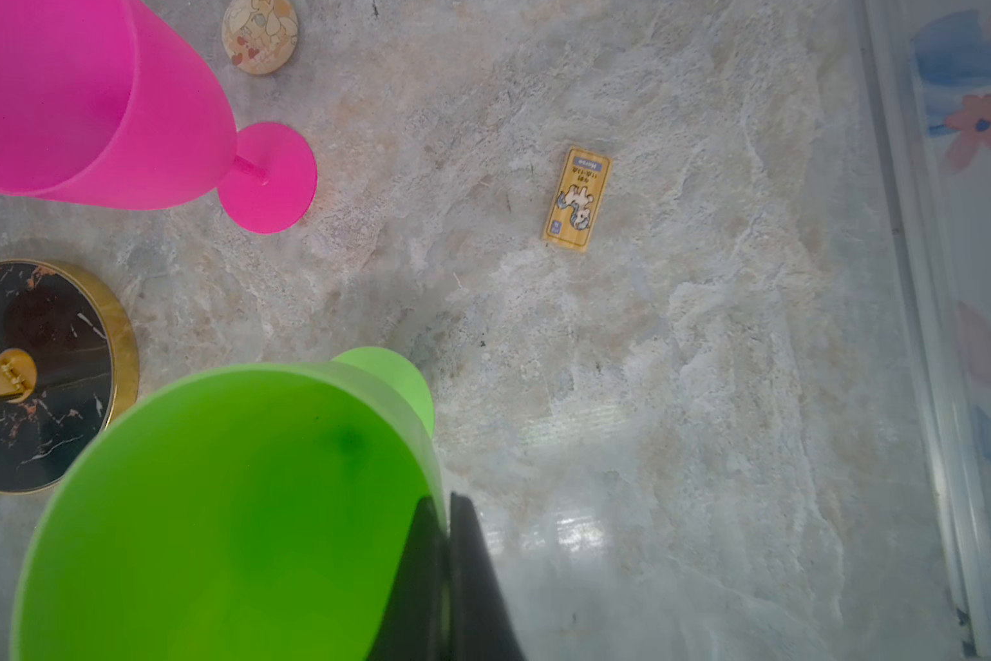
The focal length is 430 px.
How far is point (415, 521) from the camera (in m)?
0.08
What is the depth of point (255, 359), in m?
0.31
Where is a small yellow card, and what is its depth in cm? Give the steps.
Pixel: (586, 168)
Edge pixels: (563, 246), (591, 152)
Apparent size = sqrt((591 - 563)^2 + (246 - 152)^2) = 98 px
Physical size ≈ 6.0 cm
Distance = focal length * physical size / apparent size = 430 * 6.0 / 98 = 26.3 cm
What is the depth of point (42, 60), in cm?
17.9
